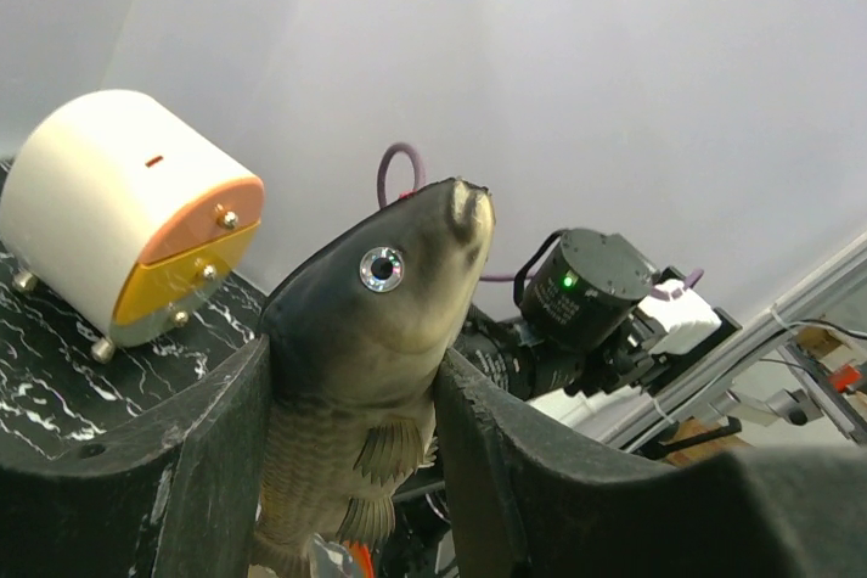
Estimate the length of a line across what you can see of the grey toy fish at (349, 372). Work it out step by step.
Actual size: about 4.3 cm
Opposite edges: (270, 349), (432, 396)
Apparent size = sqrt((432 - 270)^2 + (396 - 349)^2) = 169 px
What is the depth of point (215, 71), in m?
0.809
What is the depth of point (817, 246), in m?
0.666
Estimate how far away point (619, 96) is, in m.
0.666
